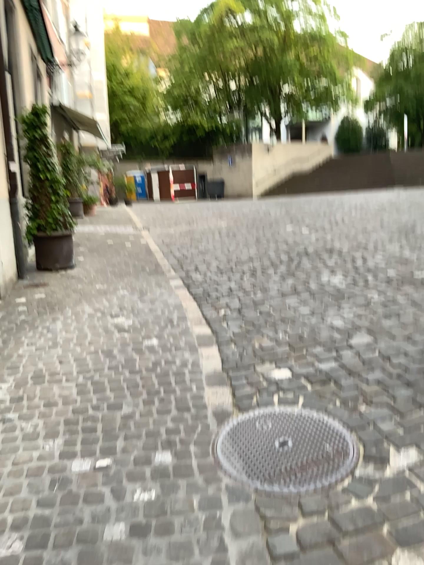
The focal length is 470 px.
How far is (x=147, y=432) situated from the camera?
2543 millimetres

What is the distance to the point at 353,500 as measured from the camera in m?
2.01

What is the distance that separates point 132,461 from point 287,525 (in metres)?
0.81

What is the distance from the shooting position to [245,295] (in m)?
4.98

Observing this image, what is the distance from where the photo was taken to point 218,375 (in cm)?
322

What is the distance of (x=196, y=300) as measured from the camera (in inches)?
193

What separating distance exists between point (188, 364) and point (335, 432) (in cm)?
124

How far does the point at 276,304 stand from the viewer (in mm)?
4676

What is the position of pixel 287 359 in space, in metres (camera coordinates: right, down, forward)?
(0.54, 0.57, 3.42)

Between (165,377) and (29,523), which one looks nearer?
(29,523)

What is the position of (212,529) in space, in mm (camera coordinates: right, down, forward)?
(-3, 989, 1872)

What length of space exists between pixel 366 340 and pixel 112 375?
1.92m

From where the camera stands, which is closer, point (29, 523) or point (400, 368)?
point (29, 523)

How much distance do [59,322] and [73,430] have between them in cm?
188

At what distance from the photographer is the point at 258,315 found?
4398 mm

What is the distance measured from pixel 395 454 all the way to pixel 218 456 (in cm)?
85

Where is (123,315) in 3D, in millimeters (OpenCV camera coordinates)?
(-837, 326, 4422)

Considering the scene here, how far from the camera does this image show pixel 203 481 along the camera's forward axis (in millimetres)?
2166

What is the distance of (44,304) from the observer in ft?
15.8

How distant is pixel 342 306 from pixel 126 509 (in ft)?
9.93
